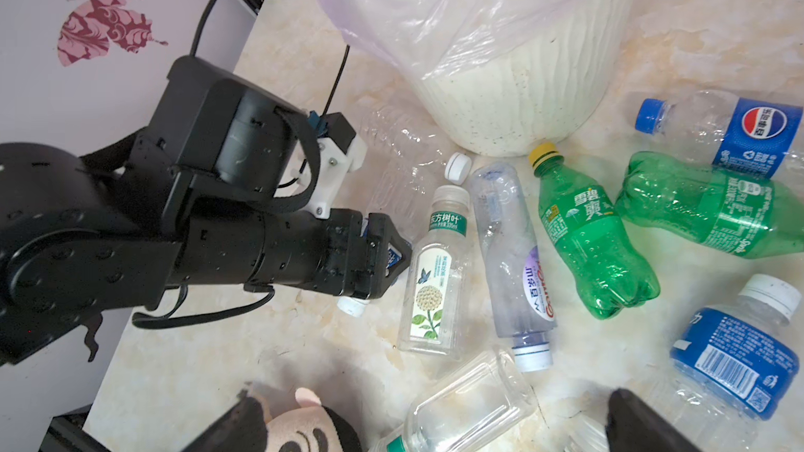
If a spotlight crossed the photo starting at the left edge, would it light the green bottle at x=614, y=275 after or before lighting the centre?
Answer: After
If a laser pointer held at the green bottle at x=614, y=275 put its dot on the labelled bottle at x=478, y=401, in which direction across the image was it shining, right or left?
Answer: Left
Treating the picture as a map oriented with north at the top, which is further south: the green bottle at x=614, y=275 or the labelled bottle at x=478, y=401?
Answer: The labelled bottle
